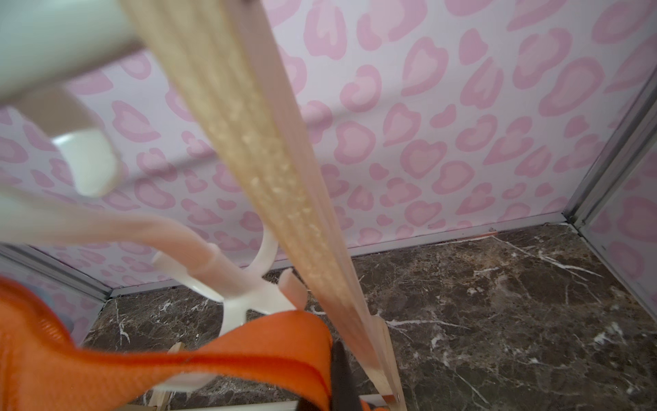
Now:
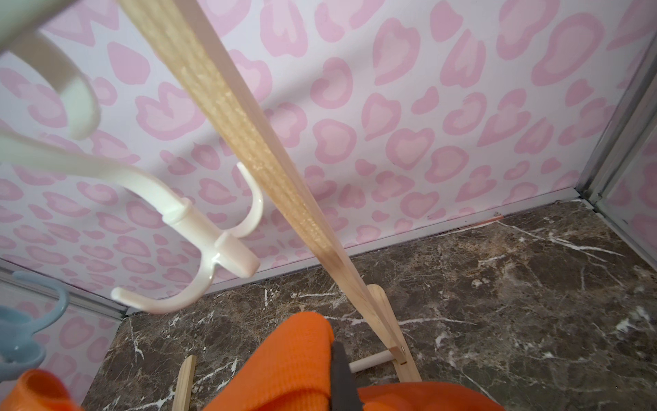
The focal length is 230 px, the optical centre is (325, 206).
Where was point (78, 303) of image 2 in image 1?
[62, 279]
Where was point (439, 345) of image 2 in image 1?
[435, 346]
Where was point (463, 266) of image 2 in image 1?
[459, 275]
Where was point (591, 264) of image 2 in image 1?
[574, 281]
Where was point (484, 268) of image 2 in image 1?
[478, 277]
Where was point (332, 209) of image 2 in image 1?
[340, 209]
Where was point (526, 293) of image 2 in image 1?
[516, 303]
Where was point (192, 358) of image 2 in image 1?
[180, 345]
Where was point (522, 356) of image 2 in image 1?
[510, 360]
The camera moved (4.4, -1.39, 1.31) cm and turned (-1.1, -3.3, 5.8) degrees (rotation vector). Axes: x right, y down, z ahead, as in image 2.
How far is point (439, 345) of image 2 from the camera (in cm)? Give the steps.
Same point in image 1: (435, 346)
Lens distortion: small, but non-square pixels can throw off triangulation
Depth by eye ≈ 35.3 cm
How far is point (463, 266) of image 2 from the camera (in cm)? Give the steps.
Same point in image 1: (459, 275)
Lens distortion: small
With the camera's turn undone = (459, 275) rotated by (1.1, 3.3, -5.8) degrees = (483, 258)
Shift in x = 483 - 463 = 20 px
Pixels from centre = 483 - 325 = 158 px
Depth = (focal length * move right - pixels from centre * move ahead) / shift = (230 * 4.4 - 158 * 1.31) / 20 = (1012 - 206.98) / 20 = 805.02 / 20 = 40.3 cm
